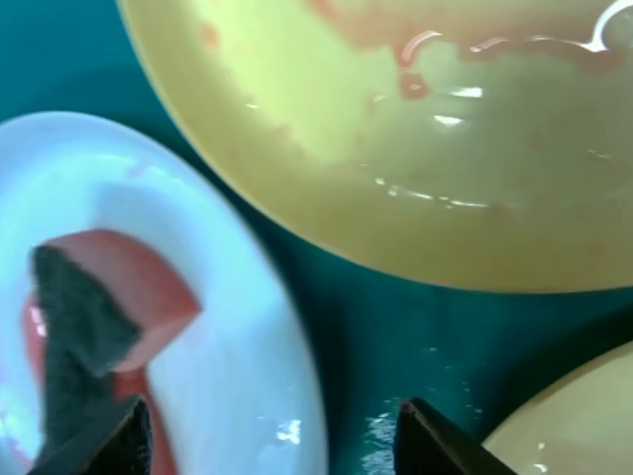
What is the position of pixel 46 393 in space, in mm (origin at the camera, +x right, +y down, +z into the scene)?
(-87, 50, 150)

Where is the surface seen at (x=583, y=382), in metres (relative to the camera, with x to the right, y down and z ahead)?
(0.059, 0.033, 0.115)

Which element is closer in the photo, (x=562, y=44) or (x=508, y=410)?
(x=562, y=44)

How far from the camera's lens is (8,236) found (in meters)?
0.188

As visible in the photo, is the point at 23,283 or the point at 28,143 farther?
the point at 23,283

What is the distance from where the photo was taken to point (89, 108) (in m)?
0.168

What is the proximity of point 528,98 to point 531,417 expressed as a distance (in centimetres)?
7.5

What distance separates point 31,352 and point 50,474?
0.524ft

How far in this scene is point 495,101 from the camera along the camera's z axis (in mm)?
120

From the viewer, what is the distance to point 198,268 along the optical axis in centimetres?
15.9

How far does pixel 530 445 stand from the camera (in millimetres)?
128

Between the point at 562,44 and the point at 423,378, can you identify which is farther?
the point at 423,378

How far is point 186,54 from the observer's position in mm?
133

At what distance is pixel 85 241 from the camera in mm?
154

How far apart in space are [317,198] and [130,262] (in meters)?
0.068

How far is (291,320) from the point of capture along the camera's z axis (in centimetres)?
14.6

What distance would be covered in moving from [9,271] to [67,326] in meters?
0.069

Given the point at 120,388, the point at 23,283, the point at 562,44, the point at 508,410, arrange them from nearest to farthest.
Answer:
the point at 562,44 → the point at 508,410 → the point at 120,388 → the point at 23,283

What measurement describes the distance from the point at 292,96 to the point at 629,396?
0.357 ft

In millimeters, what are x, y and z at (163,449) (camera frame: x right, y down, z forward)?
(-56, 78, 175)

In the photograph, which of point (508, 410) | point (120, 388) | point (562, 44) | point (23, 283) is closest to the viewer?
point (562, 44)

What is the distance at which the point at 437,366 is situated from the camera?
0.138 m
